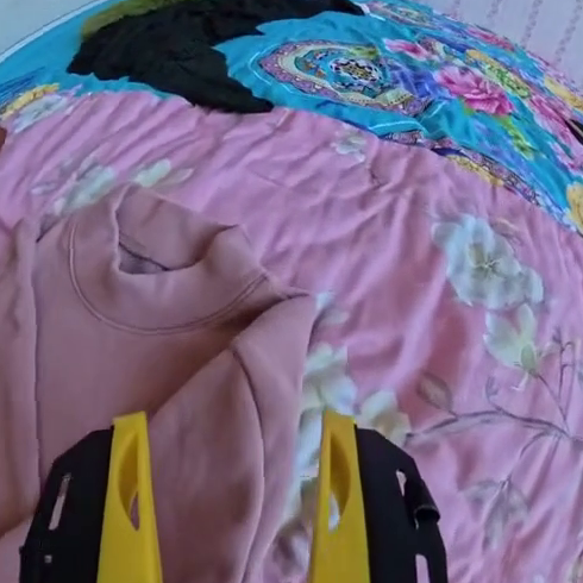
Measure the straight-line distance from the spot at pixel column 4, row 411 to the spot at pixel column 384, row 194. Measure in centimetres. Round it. 46cm
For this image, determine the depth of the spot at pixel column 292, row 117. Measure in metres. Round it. 0.46m
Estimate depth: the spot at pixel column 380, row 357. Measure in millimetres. 279mm
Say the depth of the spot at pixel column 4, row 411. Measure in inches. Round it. 9in
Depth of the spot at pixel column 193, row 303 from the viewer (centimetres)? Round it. 29cm
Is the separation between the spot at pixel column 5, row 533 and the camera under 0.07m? no
